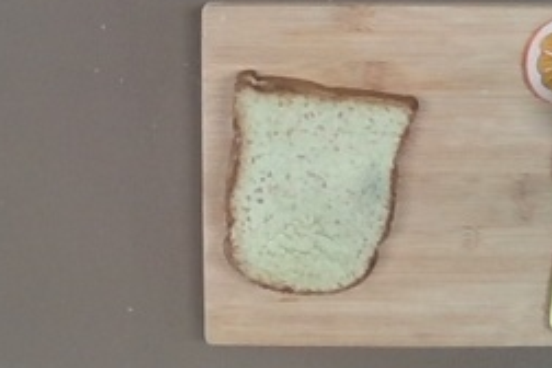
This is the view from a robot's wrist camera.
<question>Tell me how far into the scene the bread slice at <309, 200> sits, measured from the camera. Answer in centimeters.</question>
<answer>56.1 centimetres</answer>
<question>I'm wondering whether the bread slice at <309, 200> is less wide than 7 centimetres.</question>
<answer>No</answer>
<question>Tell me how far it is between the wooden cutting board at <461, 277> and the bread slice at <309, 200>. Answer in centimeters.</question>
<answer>11.9 centimetres</answer>
